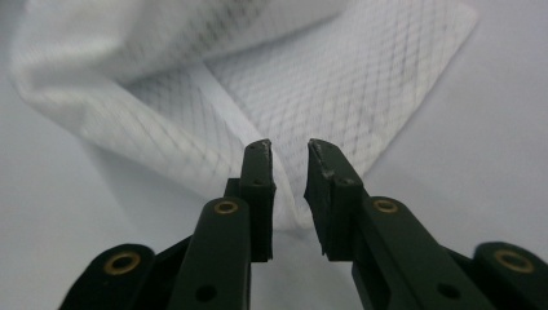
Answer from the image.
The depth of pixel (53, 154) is 16.0 cm.
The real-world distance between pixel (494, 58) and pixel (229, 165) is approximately 14.8 cm.
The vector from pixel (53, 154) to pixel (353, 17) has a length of 19.5 cm.
